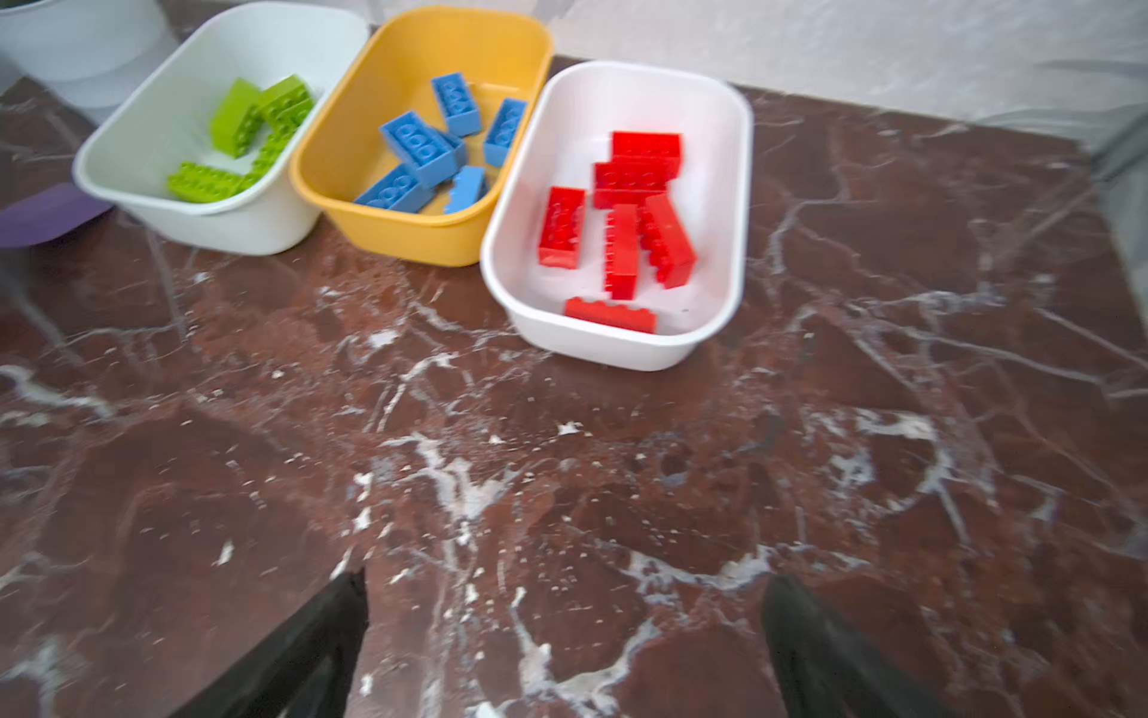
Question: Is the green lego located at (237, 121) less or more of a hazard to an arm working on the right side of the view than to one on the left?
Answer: less

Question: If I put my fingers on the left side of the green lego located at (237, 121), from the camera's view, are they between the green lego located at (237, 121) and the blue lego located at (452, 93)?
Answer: no

